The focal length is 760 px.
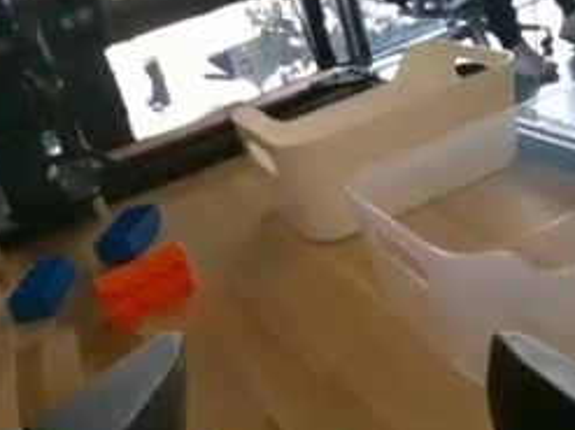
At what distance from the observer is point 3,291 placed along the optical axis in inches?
24.58

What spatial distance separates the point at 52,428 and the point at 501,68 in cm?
52.2

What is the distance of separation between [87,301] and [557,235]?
33.8cm

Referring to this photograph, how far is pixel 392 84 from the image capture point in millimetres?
670

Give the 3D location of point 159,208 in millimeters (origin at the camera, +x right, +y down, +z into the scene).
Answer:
(-120, -6, 708)

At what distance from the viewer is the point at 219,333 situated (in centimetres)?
47.7

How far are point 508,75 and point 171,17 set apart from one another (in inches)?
26.92

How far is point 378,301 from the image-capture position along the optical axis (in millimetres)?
464

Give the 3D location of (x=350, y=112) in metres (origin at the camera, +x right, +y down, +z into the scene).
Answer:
(0.054, -0.088, 0.657)

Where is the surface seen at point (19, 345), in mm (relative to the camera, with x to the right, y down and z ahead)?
(-191, 93, 531)

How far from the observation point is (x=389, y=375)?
395 mm

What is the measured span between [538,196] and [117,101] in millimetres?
737

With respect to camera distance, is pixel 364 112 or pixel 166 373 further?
pixel 364 112

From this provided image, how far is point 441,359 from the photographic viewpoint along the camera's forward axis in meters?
0.397

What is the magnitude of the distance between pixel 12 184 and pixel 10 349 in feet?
0.717

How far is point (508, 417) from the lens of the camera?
9.6 cm

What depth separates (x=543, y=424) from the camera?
0.087m

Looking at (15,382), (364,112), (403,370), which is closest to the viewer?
(403,370)

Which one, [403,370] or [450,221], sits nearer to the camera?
[403,370]

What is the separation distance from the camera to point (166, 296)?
528mm

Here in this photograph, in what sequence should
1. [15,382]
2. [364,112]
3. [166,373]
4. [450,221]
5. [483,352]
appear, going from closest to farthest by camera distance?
[166,373]
[483,352]
[15,382]
[450,221]
[364,112]

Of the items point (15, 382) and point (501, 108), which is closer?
point (15, 382)

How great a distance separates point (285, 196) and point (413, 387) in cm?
22.2
